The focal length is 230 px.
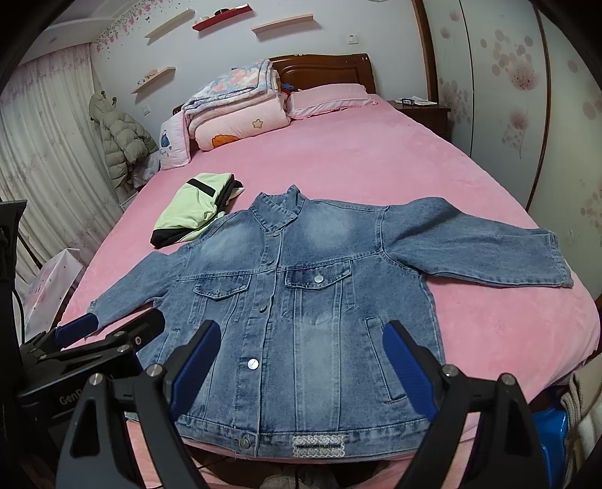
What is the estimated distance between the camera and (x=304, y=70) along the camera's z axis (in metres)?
1.39

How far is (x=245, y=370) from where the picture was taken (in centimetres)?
30.6

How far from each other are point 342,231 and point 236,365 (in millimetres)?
339

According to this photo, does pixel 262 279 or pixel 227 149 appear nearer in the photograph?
pixel 262 279

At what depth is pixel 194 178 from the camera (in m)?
0.78

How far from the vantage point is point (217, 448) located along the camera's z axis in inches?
9.36

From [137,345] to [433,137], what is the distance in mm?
1108

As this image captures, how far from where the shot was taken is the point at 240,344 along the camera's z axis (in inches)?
13.52

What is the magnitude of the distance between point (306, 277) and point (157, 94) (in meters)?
2.43

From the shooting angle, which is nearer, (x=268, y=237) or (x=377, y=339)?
(x=377, y=339)

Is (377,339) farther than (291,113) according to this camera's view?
No

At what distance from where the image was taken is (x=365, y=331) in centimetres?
30.9

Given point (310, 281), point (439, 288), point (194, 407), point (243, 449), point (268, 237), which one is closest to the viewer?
point (243, 449)

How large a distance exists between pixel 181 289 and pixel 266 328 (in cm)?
24.6

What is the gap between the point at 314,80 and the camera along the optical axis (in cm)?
144.5

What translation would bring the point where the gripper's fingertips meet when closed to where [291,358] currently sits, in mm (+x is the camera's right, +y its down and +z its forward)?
(-16, 103, 178)

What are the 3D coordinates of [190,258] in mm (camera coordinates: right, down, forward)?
(-286, -4, 549)

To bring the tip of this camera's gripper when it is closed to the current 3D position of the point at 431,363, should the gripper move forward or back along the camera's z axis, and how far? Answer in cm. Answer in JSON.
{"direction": "back", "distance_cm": 5.1}

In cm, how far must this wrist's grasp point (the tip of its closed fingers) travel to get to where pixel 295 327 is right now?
22.7

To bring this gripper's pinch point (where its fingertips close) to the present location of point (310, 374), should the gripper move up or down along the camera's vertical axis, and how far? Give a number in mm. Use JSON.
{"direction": "down", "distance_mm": 119}

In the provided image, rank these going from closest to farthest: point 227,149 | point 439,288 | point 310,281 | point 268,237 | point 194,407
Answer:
point 194,407 < point 439,288 < point 310,281 < point 268,237 < point 227,149

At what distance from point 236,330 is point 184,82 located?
89.88 inches

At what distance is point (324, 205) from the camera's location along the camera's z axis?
56.7cm

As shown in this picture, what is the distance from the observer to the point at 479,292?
0.977 feet

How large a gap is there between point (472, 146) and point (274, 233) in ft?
5.66

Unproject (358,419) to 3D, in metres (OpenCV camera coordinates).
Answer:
(0.071, 0.200, 0.233)

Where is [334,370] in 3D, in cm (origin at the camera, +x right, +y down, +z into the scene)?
(4.4, 15.0, 28.5)
